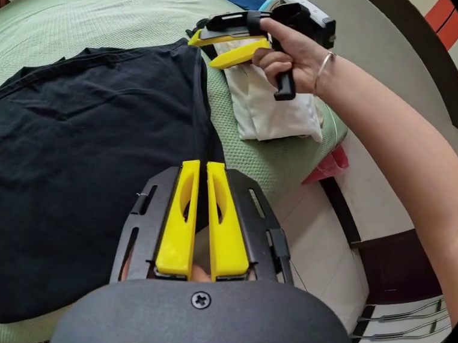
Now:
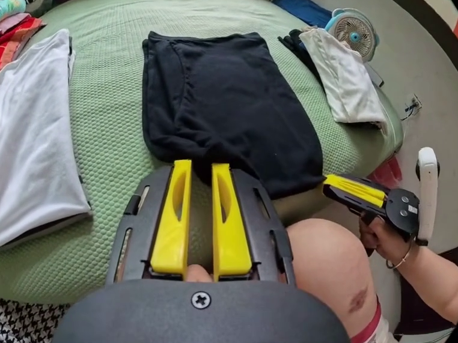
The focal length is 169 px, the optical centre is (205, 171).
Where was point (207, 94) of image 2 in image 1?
[55, 143]
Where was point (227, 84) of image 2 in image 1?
[82, 121]
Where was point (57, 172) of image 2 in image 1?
out of view
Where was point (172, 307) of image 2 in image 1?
on the gripper
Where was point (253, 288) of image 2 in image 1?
on the gripper
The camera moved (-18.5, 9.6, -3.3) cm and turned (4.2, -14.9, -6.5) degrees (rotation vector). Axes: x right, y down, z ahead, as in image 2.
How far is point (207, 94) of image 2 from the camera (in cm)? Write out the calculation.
Same point in image 1: (55, 143)
Lens distortion: too large to triangulate
Depth by eye ≈ 30.8 cm
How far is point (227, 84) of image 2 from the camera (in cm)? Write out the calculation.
Same point in image 1: (82, 121)
Lens distortion: too large to triangulate
Depth by eye ≈ 33.2 cm
